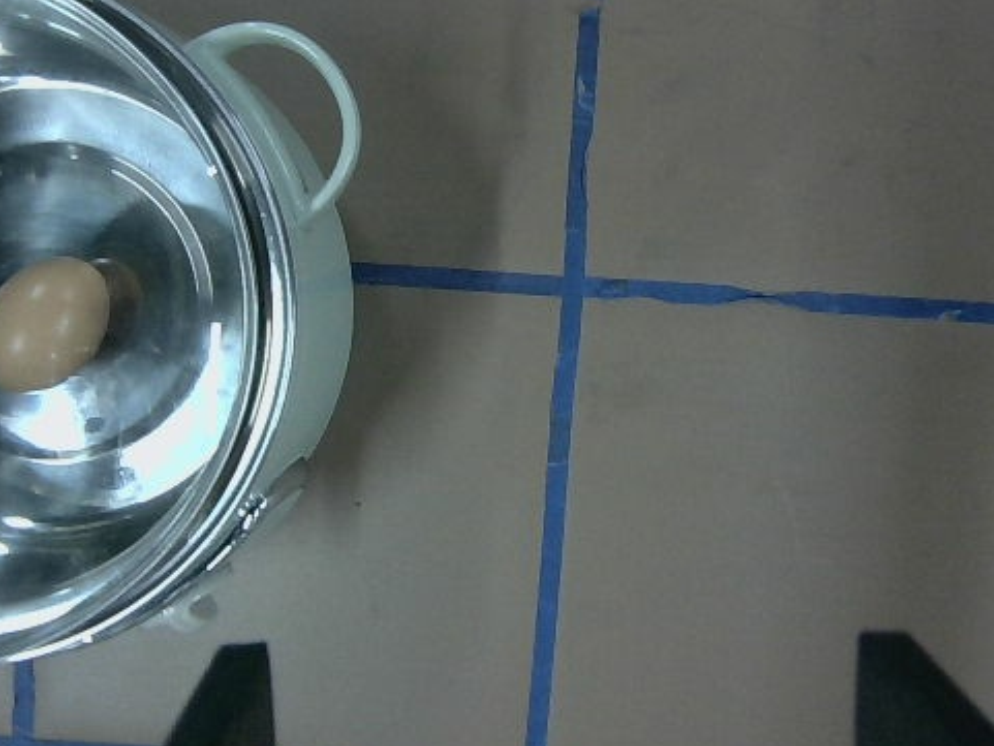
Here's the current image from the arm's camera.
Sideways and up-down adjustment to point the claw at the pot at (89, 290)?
6.6 inches left and 1.9 inches up
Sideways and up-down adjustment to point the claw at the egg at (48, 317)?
7.1 inches left and 1.5 inches up
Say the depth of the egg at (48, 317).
14.3 inches
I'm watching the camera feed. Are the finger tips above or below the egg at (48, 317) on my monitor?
below
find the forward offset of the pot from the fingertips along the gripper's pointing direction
8.5 inches
